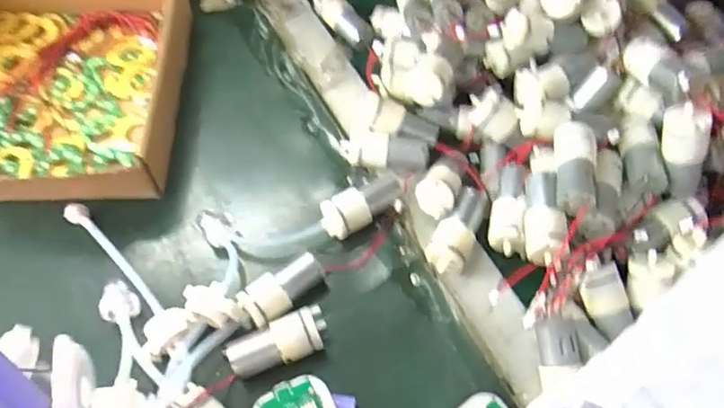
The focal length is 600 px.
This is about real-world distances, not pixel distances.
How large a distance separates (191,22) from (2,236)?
10.13 inches

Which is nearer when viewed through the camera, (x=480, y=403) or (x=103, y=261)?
(x=480, y=403)

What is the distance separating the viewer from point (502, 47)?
464mm

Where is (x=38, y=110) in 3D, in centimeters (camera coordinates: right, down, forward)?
(-26.8, -7.8, 49.3)

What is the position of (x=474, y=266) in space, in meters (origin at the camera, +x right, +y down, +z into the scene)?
(0.082, 0.045, 0.432)

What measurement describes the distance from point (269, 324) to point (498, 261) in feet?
0.565

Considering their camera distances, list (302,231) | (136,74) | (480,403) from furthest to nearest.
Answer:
(136,74)
(302,231)
(480,403)

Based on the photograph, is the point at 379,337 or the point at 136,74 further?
the point at 136,74

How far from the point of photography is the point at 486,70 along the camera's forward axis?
1.617 feet

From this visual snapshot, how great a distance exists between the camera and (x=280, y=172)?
18.99 inches

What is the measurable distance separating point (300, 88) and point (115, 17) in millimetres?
185

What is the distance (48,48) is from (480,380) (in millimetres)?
455

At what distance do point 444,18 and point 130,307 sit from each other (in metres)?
0.329

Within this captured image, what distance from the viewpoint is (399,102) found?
48.0cm

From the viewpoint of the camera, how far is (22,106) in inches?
19.37

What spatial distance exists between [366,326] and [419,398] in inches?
2.42

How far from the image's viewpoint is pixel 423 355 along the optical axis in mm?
400

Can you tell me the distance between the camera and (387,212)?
446 millimetres

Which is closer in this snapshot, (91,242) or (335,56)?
(91,242)

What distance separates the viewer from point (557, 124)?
0.423 m

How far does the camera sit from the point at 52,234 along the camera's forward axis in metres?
0.450

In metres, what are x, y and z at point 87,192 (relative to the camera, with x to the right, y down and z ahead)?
(-0.202, -0.008, 0.439)

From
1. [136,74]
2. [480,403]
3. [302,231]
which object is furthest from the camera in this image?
[136,74]
